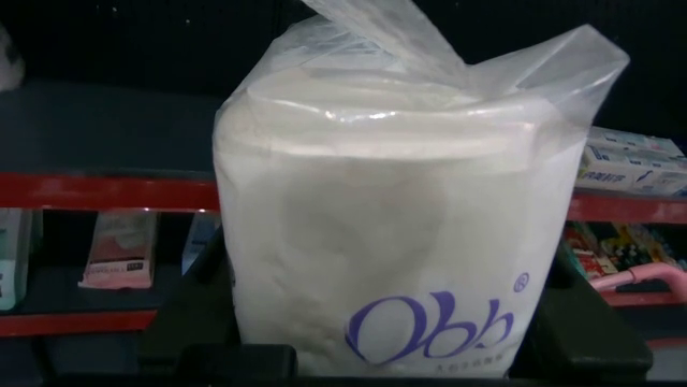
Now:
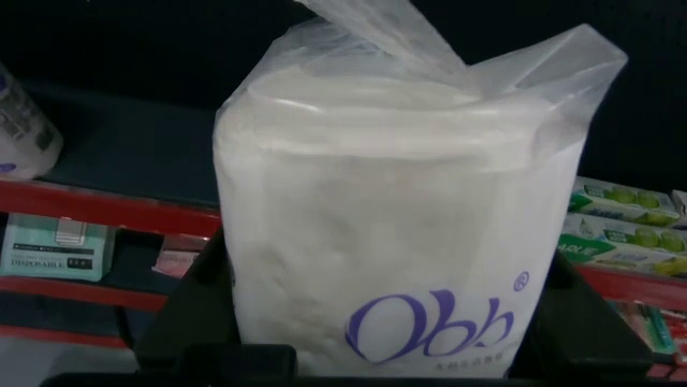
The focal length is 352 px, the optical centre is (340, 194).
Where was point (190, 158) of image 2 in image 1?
[111, 129]
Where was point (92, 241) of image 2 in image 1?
[1, 264]
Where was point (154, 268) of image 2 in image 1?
[81, 284]
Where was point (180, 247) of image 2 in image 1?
[110, 258]
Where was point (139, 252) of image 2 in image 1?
[57, 274]
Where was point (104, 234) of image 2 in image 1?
[14, 256]
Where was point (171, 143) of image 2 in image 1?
[87, 117]
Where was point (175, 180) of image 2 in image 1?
[96, 149]
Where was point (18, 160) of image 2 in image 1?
out of view
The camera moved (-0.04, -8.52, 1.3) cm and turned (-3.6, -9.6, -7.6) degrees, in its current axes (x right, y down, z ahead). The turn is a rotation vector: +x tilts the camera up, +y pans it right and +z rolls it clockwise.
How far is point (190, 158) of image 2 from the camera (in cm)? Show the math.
In image 1: (111, 129)
Lens distortion: small
With the camera's turn undone = (111, 129) rotated by (3.6, 9.6, 7.6) degrees = (195, 88)
Shift in y = 88 − 158 = -70 px
Pixels from centre = 88 − 194 = -106 px
Depth = (focal length × move down − pixels from centre × move ahead) ÷ shift = (352 × (-8.52) − (-106) × 1.3) ÷ (-70) = (-2999.04 − (-137.8)) ÷ (-70) = -2861.24 ÷ (-70) = 40.9 cm
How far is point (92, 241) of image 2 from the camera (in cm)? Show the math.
In image 1: (1, 264)
Lens distortion: small
With the camera's turn undone = (1, 264) rotated by (3.6, 9.6, 7.6) degrees = (97, 198)
Shift in y = 198 − 241 = -43 px
Pixels from centre = 198 − 194 = 4 px
Depth = (focal length × move down − pixels from centre × move ahead) ÷ shift = (352 × (-8.52) − 4 × 1.3) ÷ (-43) = (-2999.04 − 5.2) ÷ (-43) = -3004.24 ÷ (-43) = 69.9 cm
